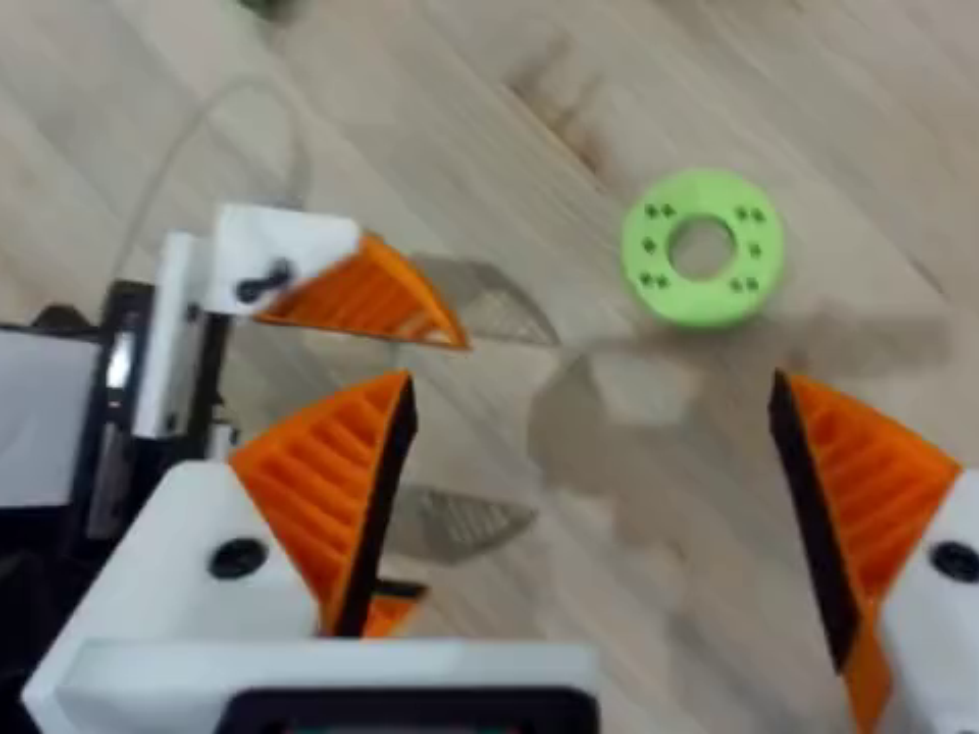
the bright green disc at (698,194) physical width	86 millimetres
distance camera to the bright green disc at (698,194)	410 millimetres
